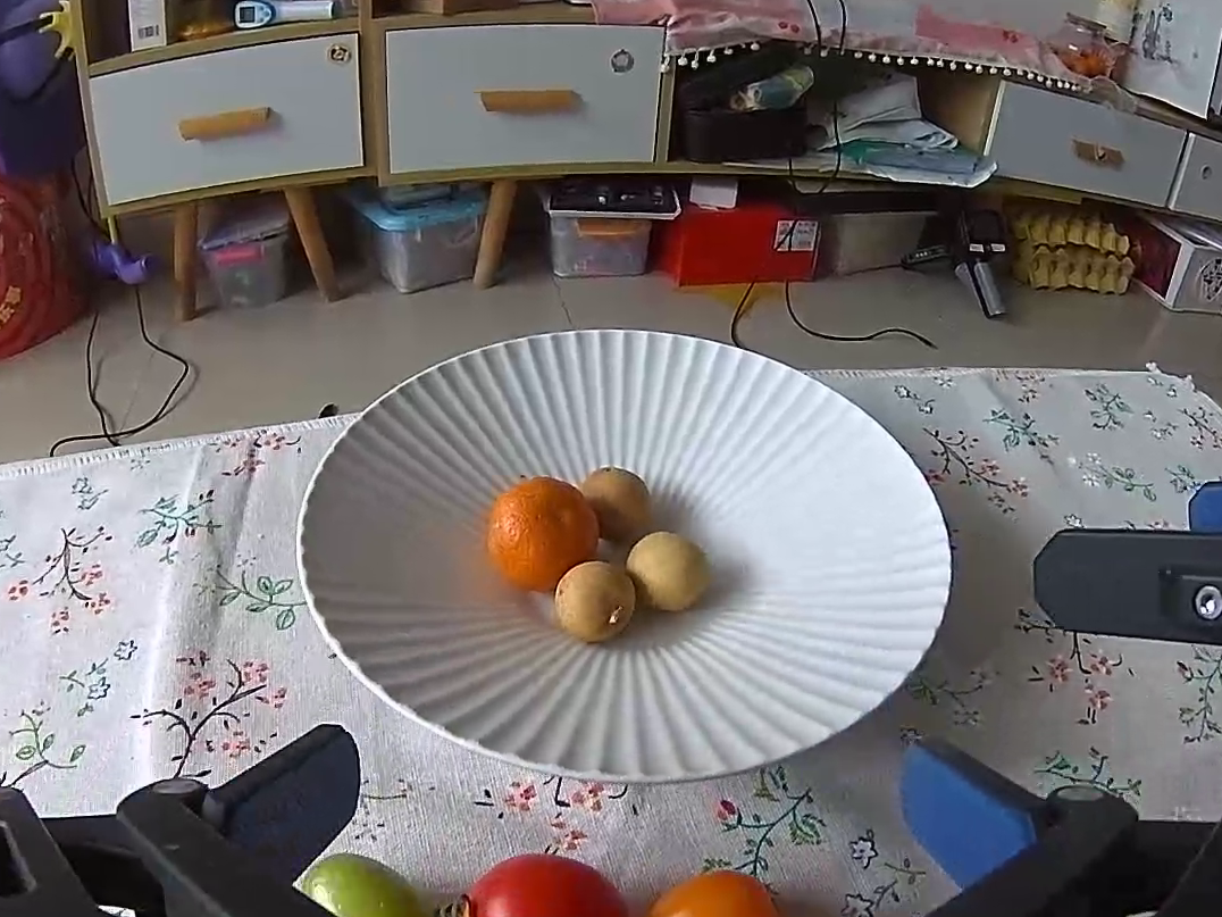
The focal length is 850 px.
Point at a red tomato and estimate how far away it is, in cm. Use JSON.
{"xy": [551, 910], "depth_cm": 17.5}
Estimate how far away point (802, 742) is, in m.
0.199
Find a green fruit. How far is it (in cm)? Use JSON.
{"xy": [366, 895], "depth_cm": 18.1}
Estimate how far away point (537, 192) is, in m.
1.110
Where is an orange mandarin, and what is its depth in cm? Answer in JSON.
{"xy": [542, 531], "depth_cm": 26.0}
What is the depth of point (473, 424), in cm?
30.6
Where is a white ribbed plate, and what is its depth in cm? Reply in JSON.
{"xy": [768, 448], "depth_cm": 31.1}
